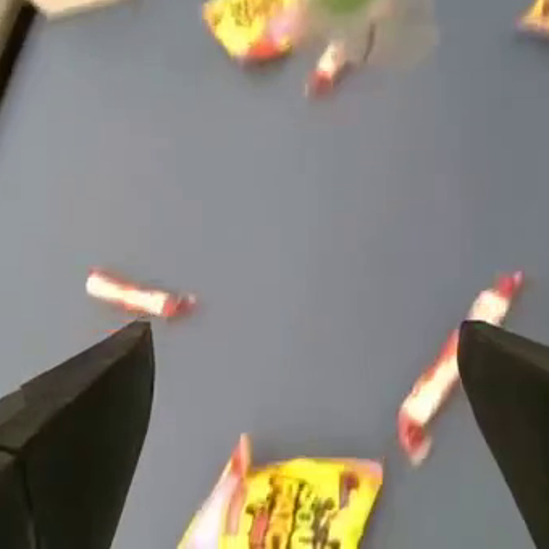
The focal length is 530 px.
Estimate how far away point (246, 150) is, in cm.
32.0
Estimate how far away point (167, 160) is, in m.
0.348
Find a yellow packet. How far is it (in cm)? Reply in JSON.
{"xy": [294, 506], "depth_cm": 21.4}
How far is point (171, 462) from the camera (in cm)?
26.3
